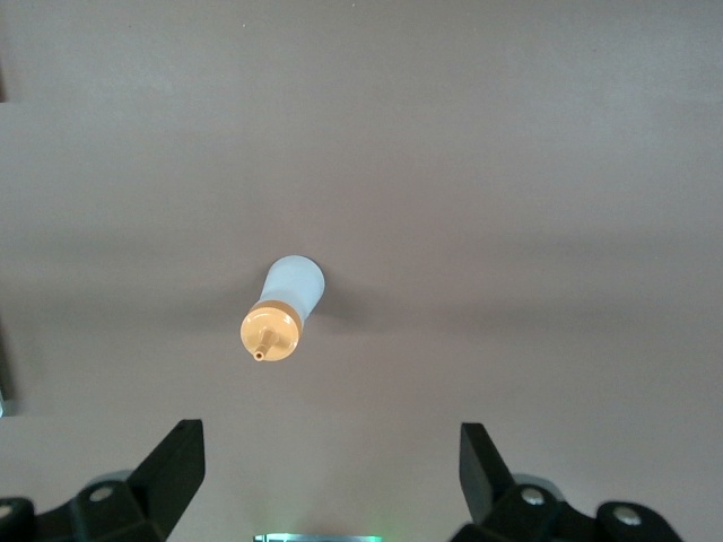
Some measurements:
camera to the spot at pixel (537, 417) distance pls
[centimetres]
58.4 centimetres
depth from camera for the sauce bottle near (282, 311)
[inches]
15.2 inches
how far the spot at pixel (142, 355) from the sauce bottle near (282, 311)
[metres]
0.295 metres
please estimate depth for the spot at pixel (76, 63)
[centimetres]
47.4 centimetres
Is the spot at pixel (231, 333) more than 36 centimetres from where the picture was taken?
yep
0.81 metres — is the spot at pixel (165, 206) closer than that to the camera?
yep
